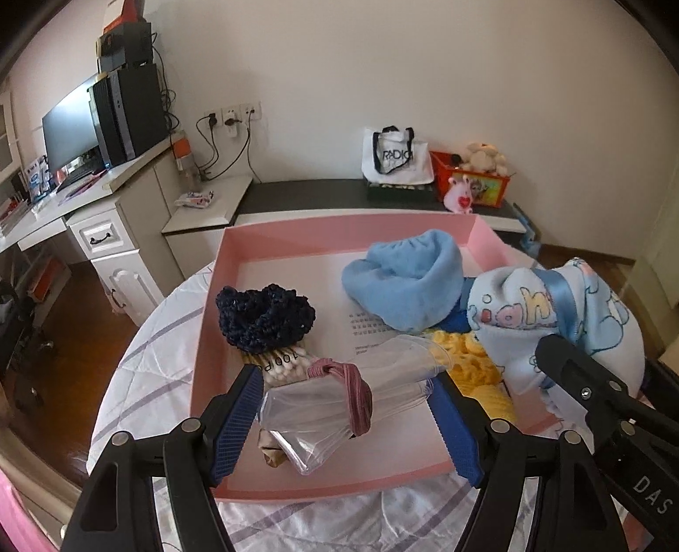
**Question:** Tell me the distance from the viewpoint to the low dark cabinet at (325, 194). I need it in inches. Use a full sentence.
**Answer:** Seen from the camera, the low dark cabinet at (325, 194) lies at a depth of 43.9 in.

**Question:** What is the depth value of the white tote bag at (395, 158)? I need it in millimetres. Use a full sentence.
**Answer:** The z-distance from the camera to the white tote bag at (395, 158) is 1004 mm.

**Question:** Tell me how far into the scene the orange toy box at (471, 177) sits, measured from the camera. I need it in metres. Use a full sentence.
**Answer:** The distance between the lens and the orange toy box at (471, 177) is 1.018 m.

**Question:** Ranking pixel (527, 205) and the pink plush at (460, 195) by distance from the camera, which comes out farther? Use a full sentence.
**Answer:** For pixel (527, 205) versus the pink plush at (460, 195), the deeper object is pixel (527, 205).

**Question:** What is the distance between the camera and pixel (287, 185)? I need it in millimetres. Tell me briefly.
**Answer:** Along the camera's viewing axis, pixel (287, 185) is 1173 mm out.

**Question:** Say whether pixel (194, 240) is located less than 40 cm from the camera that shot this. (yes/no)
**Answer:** No.

